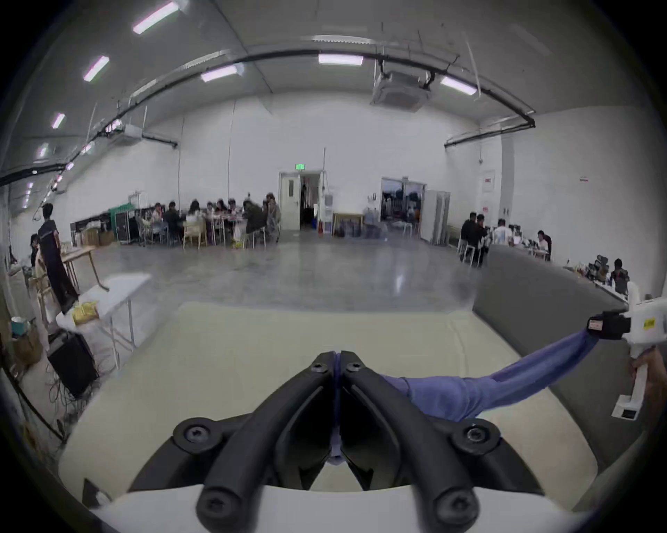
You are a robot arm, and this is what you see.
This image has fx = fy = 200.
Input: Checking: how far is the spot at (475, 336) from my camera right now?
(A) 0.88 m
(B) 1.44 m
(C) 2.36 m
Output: A
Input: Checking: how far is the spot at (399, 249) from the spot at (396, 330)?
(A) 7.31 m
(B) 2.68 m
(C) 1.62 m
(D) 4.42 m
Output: D
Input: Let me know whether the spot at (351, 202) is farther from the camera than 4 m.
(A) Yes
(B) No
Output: A
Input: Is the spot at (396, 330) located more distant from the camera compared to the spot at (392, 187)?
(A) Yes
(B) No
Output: B
